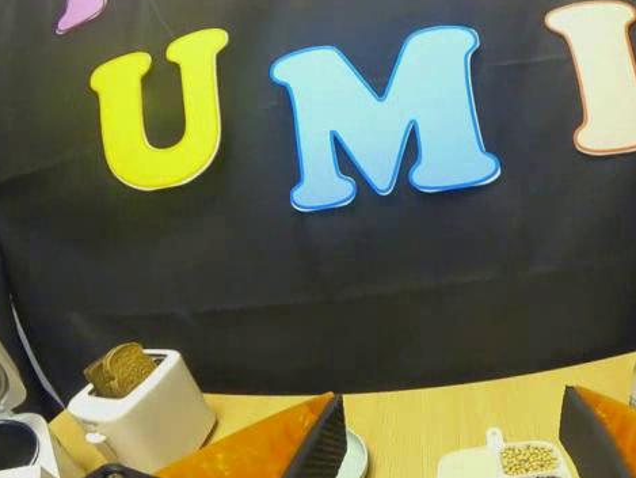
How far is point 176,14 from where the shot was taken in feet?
2.386

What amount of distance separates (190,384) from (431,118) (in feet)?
2.049

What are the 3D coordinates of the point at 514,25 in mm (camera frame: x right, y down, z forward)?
(307, -411, 595)

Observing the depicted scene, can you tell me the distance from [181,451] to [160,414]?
8.5cm

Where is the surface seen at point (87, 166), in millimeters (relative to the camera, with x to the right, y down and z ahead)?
(-500, -155, 816)

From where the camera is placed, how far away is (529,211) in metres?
0.642

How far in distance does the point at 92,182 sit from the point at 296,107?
47.2 centimetres

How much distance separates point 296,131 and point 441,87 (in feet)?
0.838

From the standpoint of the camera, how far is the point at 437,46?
639 millimetres

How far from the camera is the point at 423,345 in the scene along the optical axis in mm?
729

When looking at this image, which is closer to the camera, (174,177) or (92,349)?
(174,177)

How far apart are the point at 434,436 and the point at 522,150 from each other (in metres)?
0.520

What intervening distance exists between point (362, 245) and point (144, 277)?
1.501 ft

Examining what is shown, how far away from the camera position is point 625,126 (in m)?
0.566

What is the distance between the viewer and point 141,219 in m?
0.817

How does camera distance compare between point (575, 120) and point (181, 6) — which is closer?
point (575, 120)

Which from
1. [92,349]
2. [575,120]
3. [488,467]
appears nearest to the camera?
[488,467]

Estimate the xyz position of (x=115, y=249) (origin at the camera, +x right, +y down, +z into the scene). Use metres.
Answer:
(-0.429, 0.030, 0.843)

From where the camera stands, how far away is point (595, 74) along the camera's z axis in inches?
22.27

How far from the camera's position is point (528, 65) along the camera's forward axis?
60.2 cm

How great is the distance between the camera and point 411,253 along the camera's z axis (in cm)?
70.5

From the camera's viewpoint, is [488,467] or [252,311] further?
[252,311]

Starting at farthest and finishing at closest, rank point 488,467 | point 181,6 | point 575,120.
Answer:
point 181,6 > point 575,120 > point 488,467
